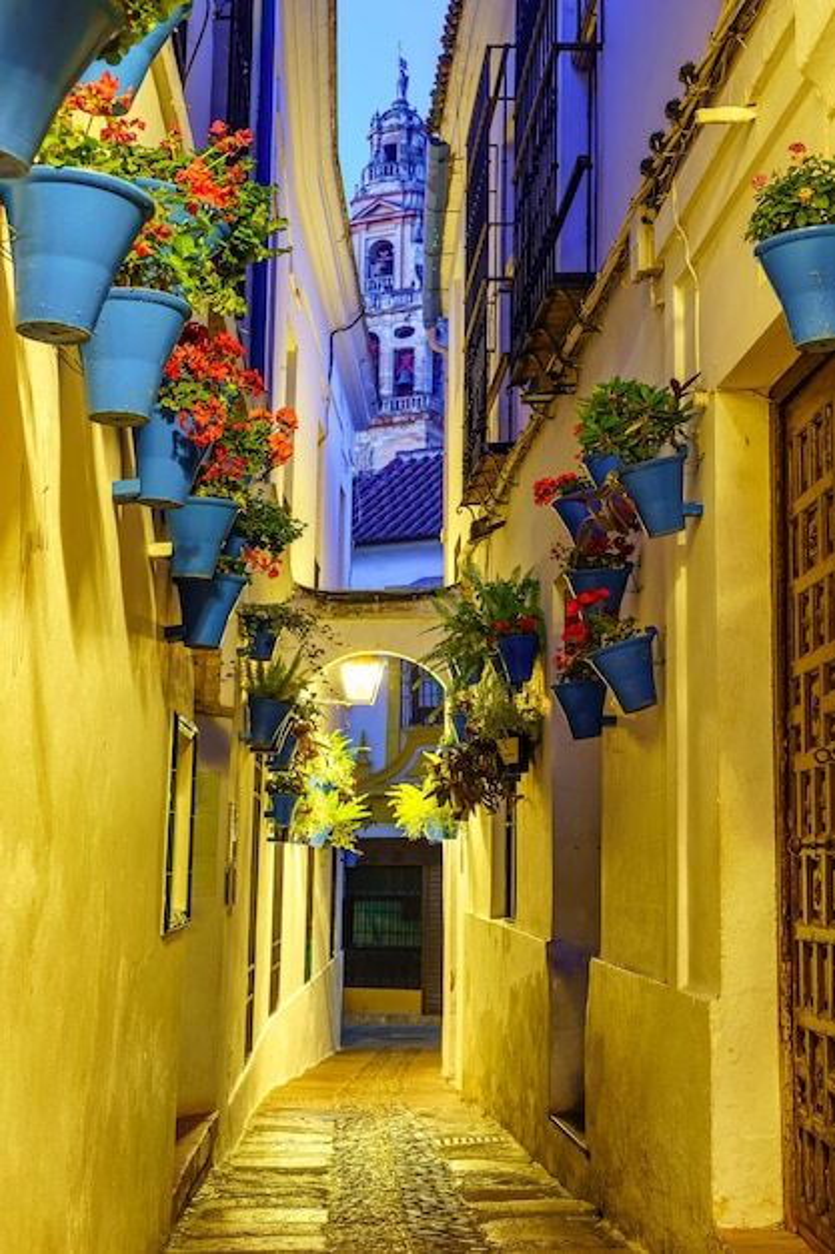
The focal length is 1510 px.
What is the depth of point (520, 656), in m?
9.445
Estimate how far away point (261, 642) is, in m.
9.406
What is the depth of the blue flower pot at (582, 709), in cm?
739.5
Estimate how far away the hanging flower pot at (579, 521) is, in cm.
702.9
